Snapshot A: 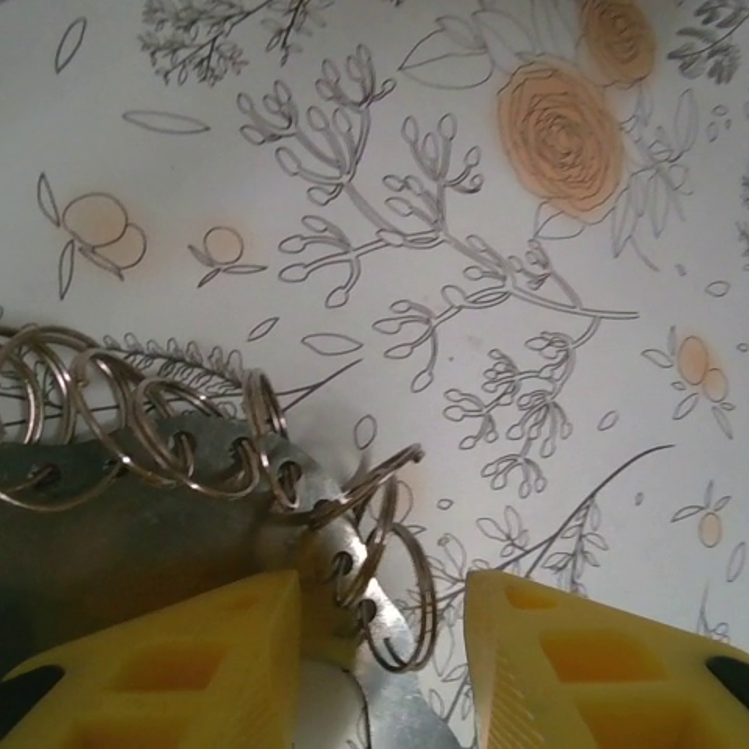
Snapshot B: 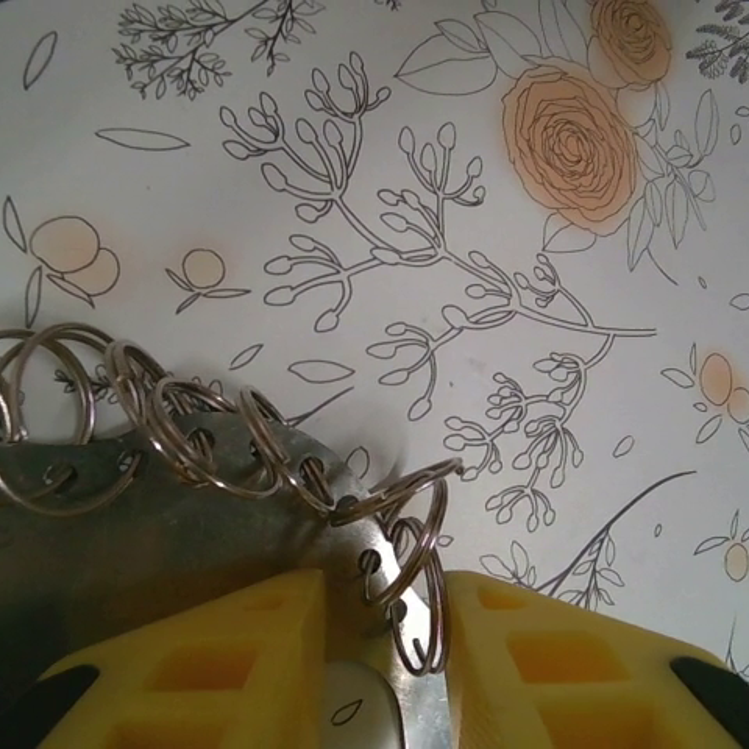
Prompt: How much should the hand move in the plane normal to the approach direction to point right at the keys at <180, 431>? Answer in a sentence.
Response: You point straight at the keys at <180, 431> after moving 3.1 cm left and 2.5 cm up.

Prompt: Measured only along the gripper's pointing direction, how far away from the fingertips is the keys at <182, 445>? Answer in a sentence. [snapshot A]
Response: Along where the gripper points, the separation between its tips and the keys at <182, 445> is 1.4 cm.

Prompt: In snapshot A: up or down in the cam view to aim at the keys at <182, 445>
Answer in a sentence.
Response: For pointing at the keys at <182, 445>, the required shift in the wrist image is up.

